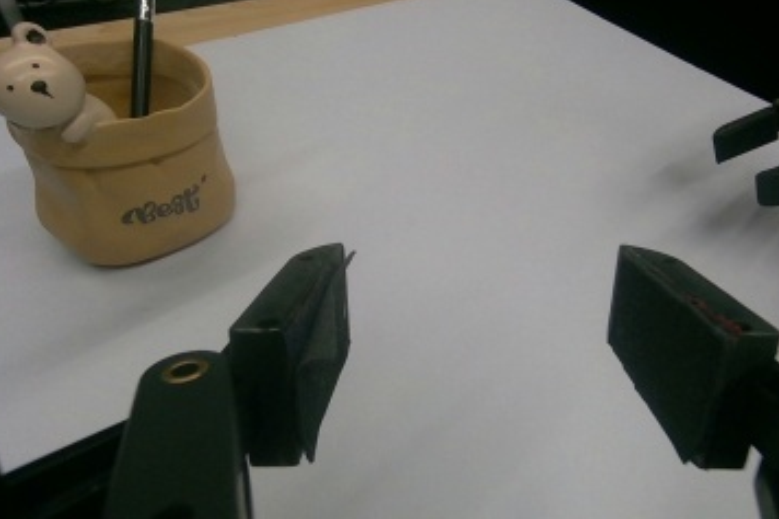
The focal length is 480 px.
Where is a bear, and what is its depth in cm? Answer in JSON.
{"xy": [31, 86], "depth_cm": 15.3}
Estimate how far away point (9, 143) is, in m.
0.265
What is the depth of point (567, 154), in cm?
35.6
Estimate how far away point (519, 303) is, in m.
0.255
